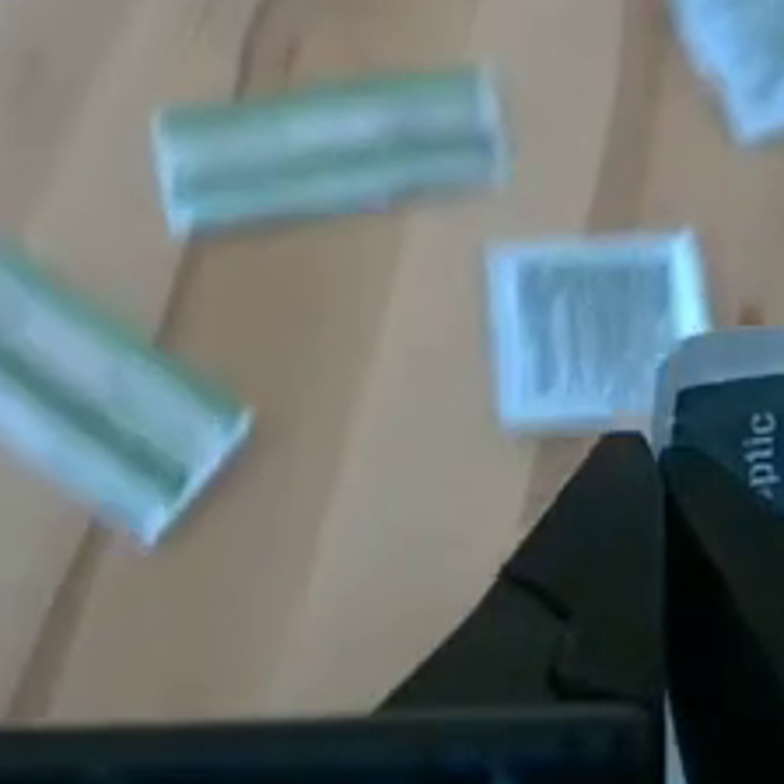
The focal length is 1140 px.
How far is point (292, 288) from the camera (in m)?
0.278
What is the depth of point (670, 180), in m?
0.311
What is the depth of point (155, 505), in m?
0.251
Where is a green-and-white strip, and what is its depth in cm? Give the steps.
Pixel: (110, 418)
Edges: (2, 441), (94, 309)
Span in pixels = sqrt((94 - 2)^2 + (441 - 309)^2) = 161 px
Real span: about 3.6 cm
Distance from the camera = focal length * real span / span in pixels = 1140 * 3.6 / 161 = 25.5 cm
